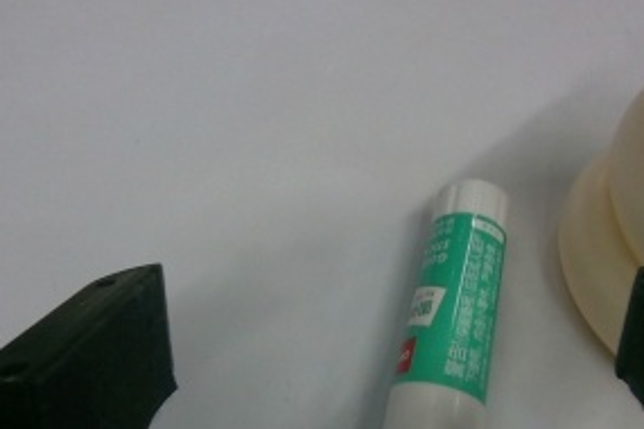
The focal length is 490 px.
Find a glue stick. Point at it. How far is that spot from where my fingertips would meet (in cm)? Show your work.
Where the fingertips would meet: pixel (389, 302), depth ≈ 11.4 cm
Glue stick: pixel (444, 348), depth ≈ 12.9 cm
Ahead = object depth - fingertip depth = 12.9 - 11.4 = 1.5 cm
Right of the fingertips ≈ 1.6 cm
Down from the fingertips ≈ 1.3 cm
Distance = √(ahead² + right² + down²) = √(1.5² + 1.6² + 1.3²) = 2.5 cm
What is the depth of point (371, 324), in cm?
15.7
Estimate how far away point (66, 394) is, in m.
0.064
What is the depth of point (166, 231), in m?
0.168
